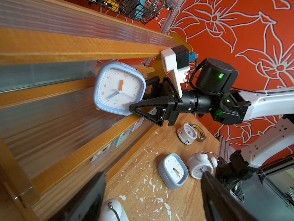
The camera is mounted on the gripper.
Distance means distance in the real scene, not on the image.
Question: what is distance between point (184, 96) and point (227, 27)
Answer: 64.7 centimetres

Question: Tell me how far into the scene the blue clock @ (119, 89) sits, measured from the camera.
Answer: 24.0 centimetres

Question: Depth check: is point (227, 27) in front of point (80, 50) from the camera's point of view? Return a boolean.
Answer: false

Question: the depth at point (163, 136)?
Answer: 53.3 centimetres

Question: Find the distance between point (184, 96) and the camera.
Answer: 26.9 centimetres

